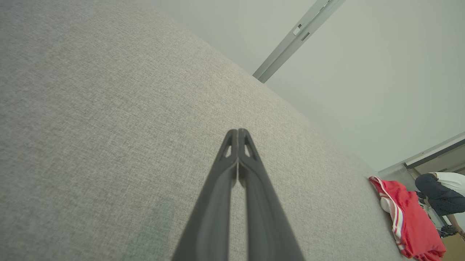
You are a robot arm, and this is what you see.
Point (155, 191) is 0.0 cm above the table.
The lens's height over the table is 15.8 cm.
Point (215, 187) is 10.1 cm above the table.
